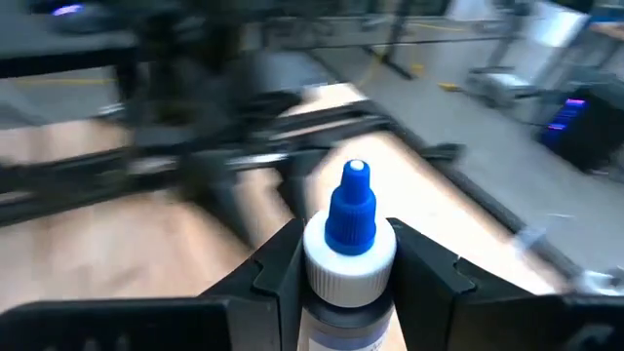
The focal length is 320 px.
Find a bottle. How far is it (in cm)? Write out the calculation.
Location: (349, 239)
Opposite edges: (304, 254), (393, 257)
Apparent size = sqrt((393 - 304)^2 + (257 - 254)^2) = 89 px
Physical size ≈ 2.4 cm
Depth = focal length * physical size / apparent size = 320 * 2.4 / 89 = 8.6 cm
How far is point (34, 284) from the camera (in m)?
0.299
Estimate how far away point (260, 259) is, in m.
0.073
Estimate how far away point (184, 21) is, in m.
0.229
